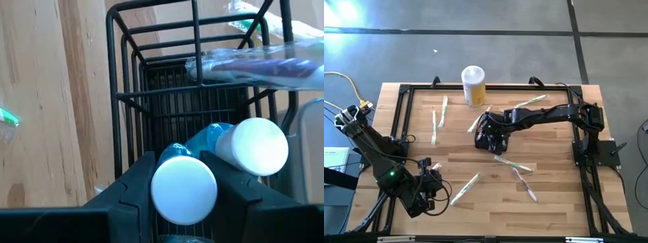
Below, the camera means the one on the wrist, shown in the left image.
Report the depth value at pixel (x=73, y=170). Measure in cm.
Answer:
18.9cm
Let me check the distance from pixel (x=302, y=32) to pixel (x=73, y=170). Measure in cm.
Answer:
22.2cm
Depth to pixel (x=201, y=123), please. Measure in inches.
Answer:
6.8in
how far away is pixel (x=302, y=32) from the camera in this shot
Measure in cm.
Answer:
17.5cm
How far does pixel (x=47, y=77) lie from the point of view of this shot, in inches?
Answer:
7.7in
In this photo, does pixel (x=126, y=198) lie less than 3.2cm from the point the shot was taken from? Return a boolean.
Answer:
false
